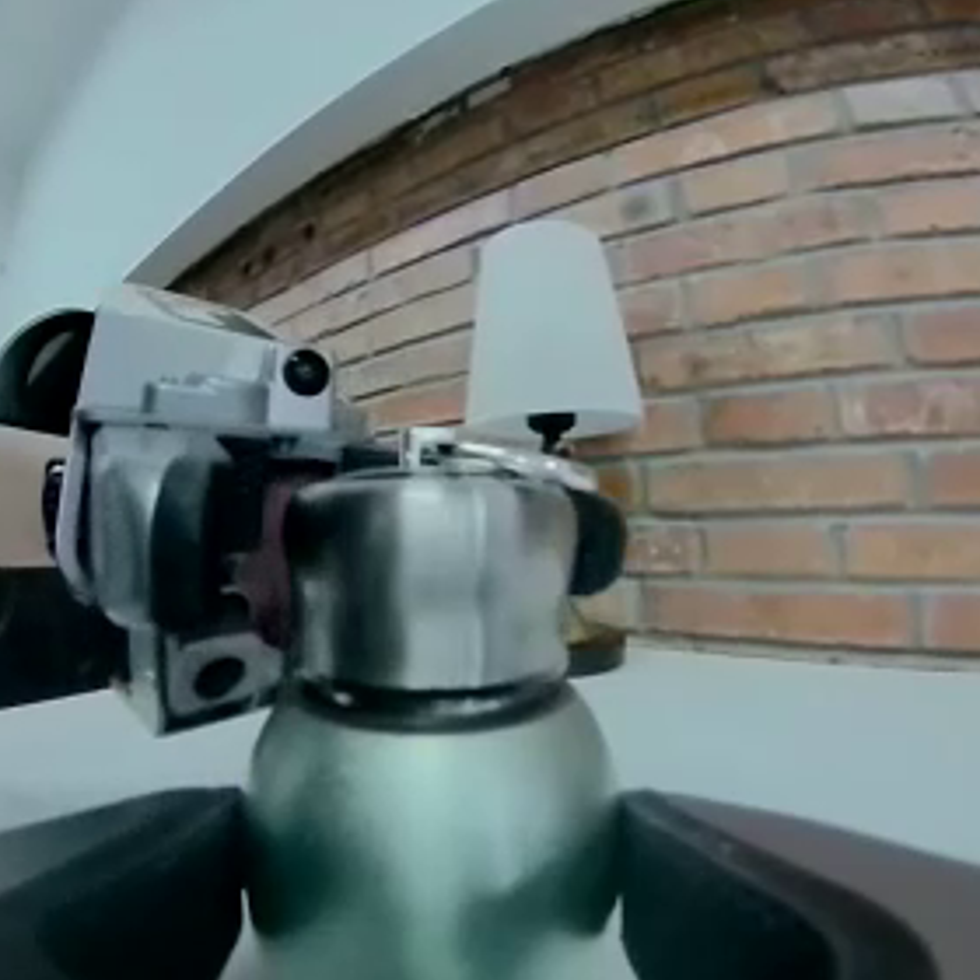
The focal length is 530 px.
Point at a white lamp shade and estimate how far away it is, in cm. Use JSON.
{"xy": [547, 323], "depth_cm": 40.2}
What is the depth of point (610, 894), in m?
0.077
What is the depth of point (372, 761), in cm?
7.1
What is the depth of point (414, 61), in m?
0.511
